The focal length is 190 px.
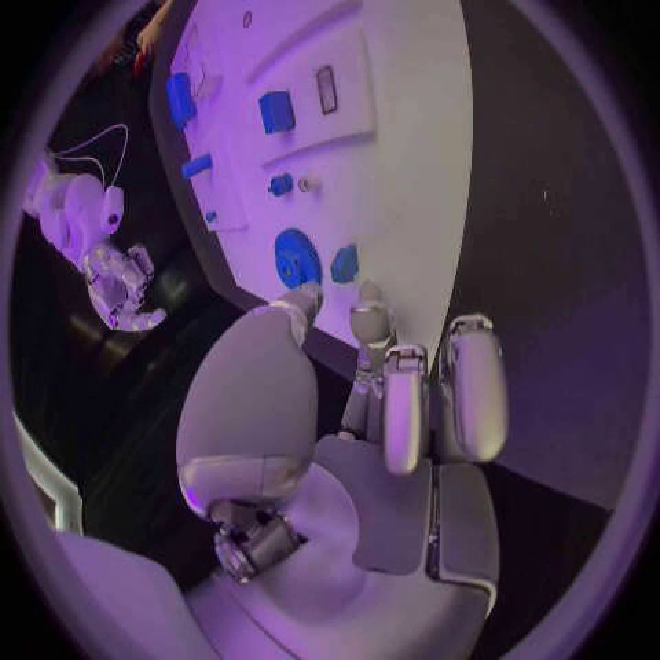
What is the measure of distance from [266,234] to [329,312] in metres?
0.11

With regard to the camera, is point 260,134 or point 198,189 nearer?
point 260,134

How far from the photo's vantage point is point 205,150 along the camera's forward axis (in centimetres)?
17.0

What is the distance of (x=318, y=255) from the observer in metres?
0.17

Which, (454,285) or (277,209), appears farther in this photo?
(277,209)

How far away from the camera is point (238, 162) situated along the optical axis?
0.15m

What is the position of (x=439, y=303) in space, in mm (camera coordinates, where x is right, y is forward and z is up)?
(79, 123, 16)

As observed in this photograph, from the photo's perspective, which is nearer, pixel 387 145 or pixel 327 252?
pixel 387 145

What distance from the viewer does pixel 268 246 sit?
8.43 inches

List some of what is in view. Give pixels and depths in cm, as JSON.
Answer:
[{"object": "disc", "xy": [296, 257], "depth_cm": 17.4}]

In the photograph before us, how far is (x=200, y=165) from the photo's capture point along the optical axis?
0.15 m

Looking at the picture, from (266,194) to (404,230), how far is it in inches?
5.44

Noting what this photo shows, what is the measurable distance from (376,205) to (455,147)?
0.191 feet

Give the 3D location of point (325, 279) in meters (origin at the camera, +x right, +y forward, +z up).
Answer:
(-0.007, 0.186, 0.041)

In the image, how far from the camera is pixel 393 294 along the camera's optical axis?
14.7 cm

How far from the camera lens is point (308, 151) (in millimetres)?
110

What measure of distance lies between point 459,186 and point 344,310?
0.14 metres

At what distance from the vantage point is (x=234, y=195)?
19.0cm
